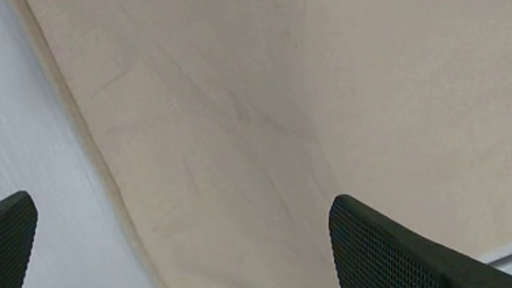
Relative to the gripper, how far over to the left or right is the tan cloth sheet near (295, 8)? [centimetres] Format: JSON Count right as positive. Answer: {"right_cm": 5.8}
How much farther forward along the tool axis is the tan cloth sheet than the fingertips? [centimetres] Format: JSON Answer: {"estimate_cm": 15.1}
